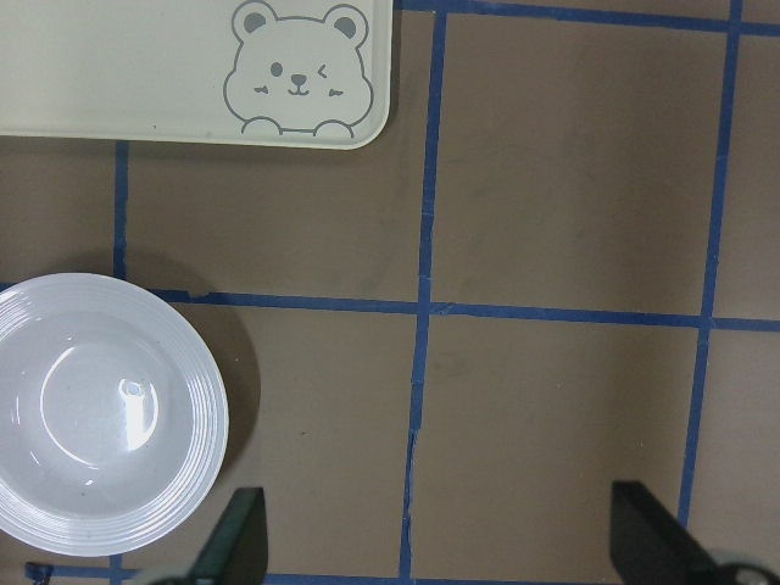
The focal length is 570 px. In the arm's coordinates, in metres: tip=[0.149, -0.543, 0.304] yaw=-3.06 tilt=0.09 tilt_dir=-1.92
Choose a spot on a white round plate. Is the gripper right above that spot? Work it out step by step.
White round plate: at (105, 416)
Going straight down, the gripper lands at: (395, 351)
Offset right in the picture ≈ -0.237 m
Offset up in the picture ≈ -0.047 m
Picture right, in the arm's axes = (cos(yaw), sin(yaw)) = (cos(-3.06), sin(-3.06)) = (-0.997, -0.082)
Picture up, in the arm's axes = (-sin(yaw), cos(yaw)) = (0.082, -0.997)
Move = offset right · picture right + offset up · picture up = -0.237 · (-0.997, -0.082) + (-0.047) · (0.082, -0.997) = (0.232, 0.066) m
Goal = tip + move = (0.149, -0.543) + (0.232, 0.066) = (0.381, -0.477) m
Distance to move = √(0.232² + 0.066²) = 0.241 m
Lined up (within 0.02 m)? 0.241 ≥ 0.02, so no
